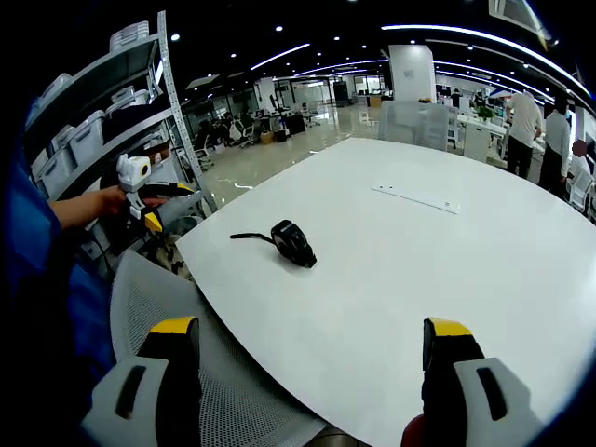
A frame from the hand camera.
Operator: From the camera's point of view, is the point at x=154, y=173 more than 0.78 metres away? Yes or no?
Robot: yes
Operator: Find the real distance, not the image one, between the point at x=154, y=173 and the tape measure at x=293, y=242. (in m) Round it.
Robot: 1.20 metres
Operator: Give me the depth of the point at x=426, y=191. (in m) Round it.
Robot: 0.56 metres
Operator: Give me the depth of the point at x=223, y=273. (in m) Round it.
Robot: 0.45 metres
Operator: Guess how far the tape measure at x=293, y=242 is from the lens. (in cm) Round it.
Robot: 40 centimetres
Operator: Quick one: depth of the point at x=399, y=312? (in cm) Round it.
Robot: 30 centimetres
